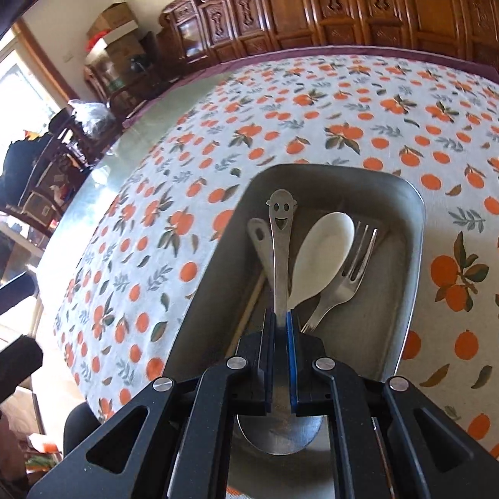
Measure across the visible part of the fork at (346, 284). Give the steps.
Real size ≈ 1.9 cm
Edges: (333, 277), (357, 290)
Size in the image = √((357 − 333)² + (290 − 277)²) = 27 px
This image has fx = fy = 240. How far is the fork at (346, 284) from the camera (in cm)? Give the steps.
Distance = focal length × real size ÷ size in the image = 240 × 1.9 ÷ 27 = 16.9 cm
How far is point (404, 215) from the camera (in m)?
0.148
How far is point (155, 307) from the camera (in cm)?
21.2
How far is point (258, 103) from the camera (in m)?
0.342
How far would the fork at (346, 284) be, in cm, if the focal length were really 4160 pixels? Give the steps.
Distance = focal length × real size ÷ size in the image = 4160 × 1.9 ÷ 27 = 292.7 cm
